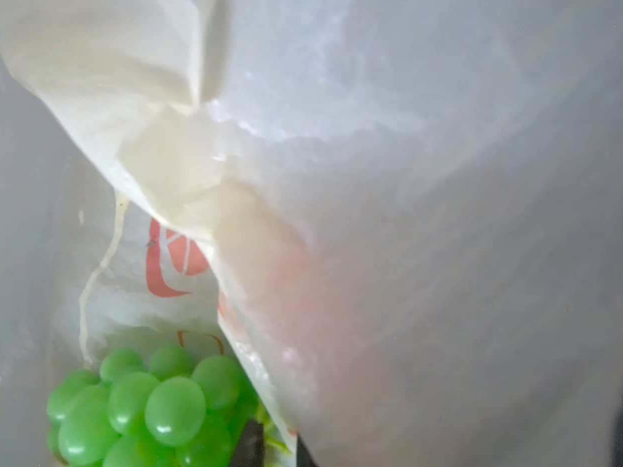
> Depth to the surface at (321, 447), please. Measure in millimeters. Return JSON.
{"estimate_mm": 84}
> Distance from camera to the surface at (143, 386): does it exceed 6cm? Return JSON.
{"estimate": true}
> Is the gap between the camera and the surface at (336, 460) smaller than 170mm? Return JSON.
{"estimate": true}
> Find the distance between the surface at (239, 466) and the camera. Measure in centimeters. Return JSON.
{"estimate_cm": 7.1}
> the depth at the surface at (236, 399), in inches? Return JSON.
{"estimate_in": 4.8}
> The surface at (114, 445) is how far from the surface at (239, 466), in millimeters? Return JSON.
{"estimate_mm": 78}
